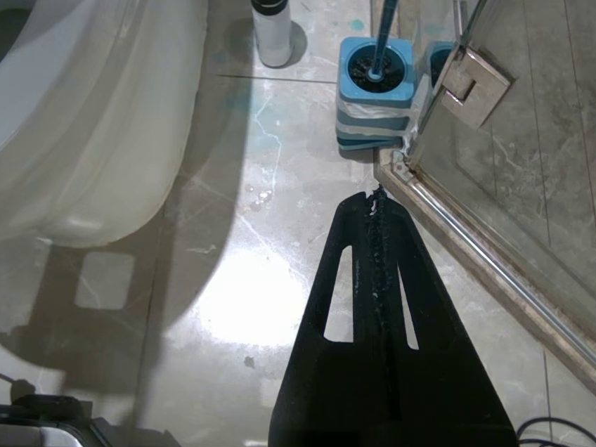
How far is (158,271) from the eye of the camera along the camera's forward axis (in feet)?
2.223

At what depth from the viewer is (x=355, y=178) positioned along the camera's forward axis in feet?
2.312

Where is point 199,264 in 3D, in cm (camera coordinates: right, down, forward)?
(-14.5, 6.1, 67.7)

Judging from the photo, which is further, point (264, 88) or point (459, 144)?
point (264, 88)

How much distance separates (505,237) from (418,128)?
0.608 ft

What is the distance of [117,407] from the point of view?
24.38 inches

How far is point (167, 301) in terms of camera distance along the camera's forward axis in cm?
66.2

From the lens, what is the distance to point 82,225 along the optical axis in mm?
613

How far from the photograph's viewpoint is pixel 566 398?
0.580 meters

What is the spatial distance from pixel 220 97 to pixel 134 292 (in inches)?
13.59

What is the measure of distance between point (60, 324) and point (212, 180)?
30.2 cm

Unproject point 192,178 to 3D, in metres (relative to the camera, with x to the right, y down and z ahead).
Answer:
(-0.167, -0.072, 0.724)

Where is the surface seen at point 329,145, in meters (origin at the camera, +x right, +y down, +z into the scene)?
(0.050, -0.126, 0.729)

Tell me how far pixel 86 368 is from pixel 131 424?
102 millimetres

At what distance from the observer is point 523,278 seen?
0.591m

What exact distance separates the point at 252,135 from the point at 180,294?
0.275 meters

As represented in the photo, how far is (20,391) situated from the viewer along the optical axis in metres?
0.633

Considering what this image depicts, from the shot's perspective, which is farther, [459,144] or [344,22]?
[344,22]

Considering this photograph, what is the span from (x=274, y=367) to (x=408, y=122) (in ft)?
1.230

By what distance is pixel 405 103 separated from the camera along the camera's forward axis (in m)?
0.565
